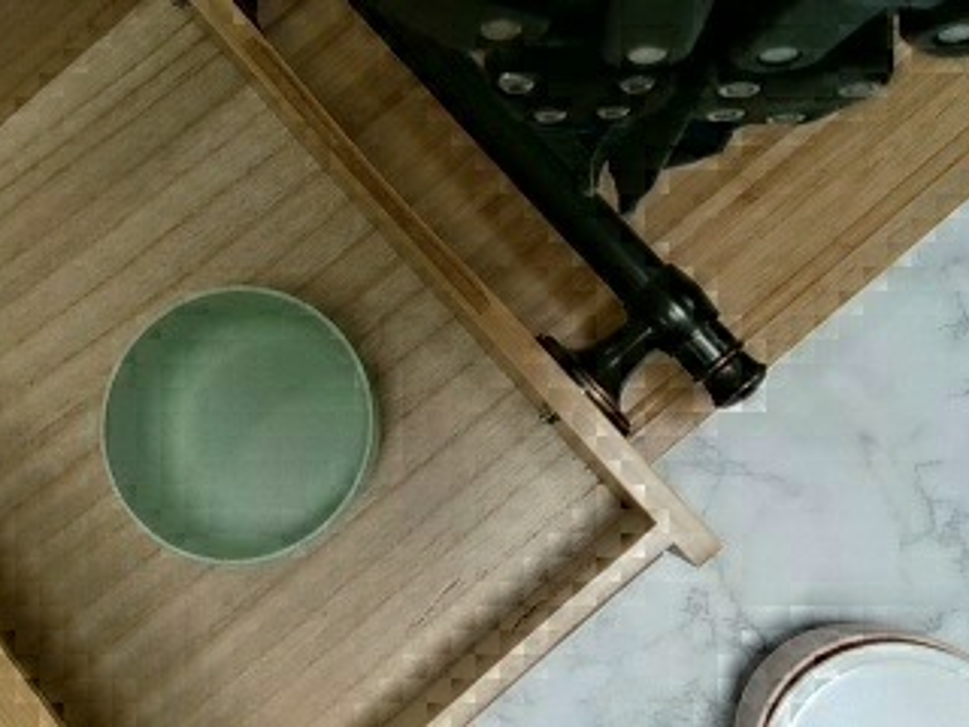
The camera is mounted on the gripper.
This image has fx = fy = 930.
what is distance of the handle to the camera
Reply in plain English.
In this image, the depth of the handle is roughly 361mm.
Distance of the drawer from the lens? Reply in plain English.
The z-distance from the camera to the drawer is 451mm.
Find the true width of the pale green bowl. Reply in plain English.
The true width of the pale green bowl is 114mm.
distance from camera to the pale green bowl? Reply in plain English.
From the lens, the pale green bowl is about 422mm away.
